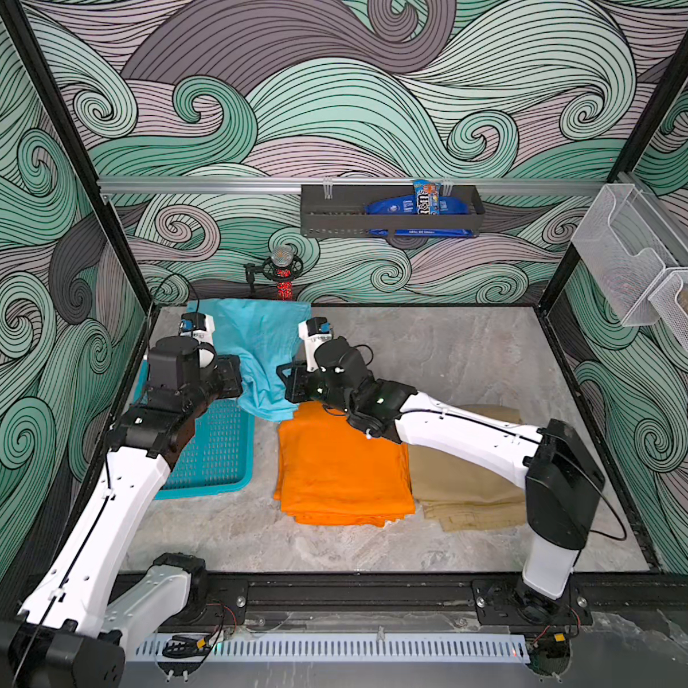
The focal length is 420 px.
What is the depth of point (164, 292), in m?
1.25
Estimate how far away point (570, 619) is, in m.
0.73
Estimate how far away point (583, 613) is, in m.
0.74
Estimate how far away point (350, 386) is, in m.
0.61
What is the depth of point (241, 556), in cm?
80.1
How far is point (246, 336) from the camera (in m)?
0.87
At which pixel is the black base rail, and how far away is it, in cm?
(226, 600), 74.0 cm
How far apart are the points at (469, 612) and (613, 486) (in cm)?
42.4
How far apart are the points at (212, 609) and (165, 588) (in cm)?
19.5
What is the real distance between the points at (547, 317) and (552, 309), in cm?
3.1
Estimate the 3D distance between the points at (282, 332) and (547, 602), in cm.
62.5
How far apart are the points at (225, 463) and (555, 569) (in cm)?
64.2
